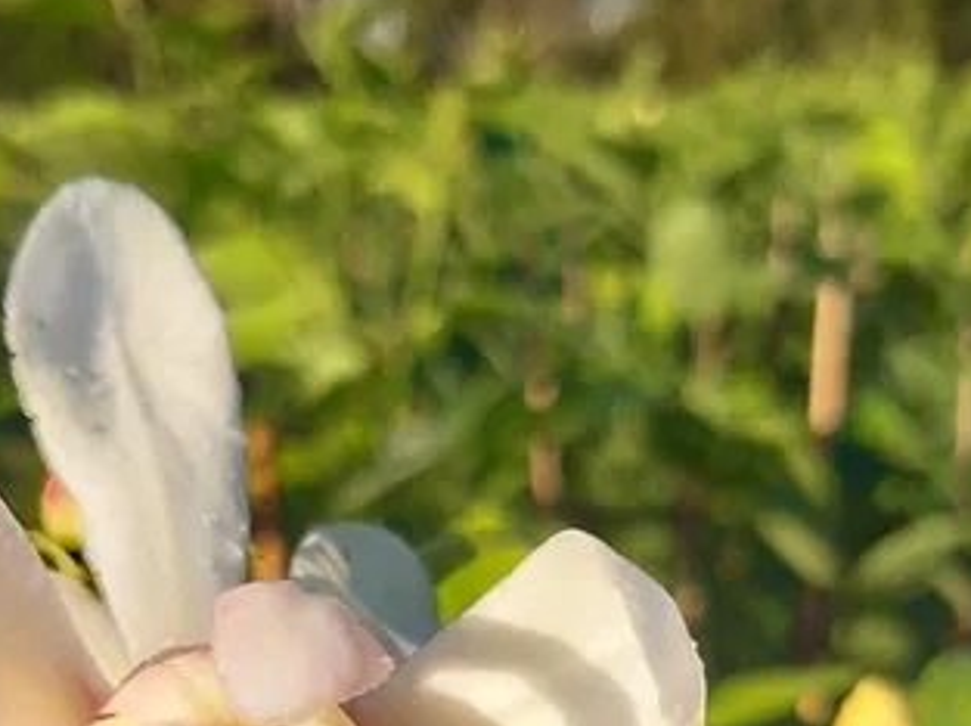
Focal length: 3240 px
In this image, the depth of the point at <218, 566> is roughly nine inches.
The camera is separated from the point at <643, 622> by eight inches.
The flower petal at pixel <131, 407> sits nine inches from the camera.
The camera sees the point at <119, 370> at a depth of nine inches.
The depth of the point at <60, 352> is eight inches.
